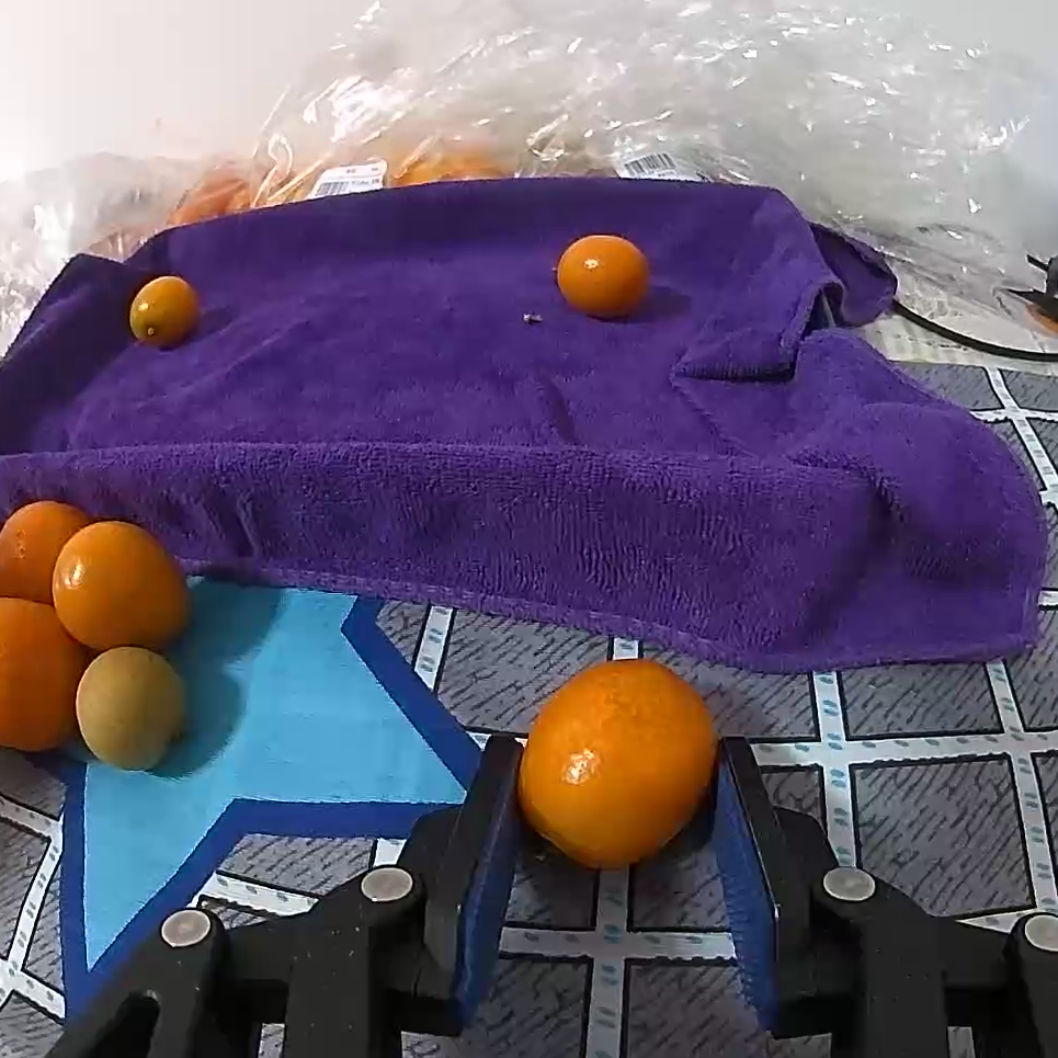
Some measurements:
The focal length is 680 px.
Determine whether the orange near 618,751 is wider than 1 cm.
yes

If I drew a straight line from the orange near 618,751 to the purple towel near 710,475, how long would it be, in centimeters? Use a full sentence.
The real-world distance between the orange near 618,751 and the purple towel near 710,475 is approximately 5.5 cm.

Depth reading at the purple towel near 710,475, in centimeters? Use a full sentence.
The camera is separated from the purple towel near 710,475 by 12.5 cm.

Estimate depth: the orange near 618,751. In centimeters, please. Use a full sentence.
The orange near 618,751 is at a depth of 10.0 cm.

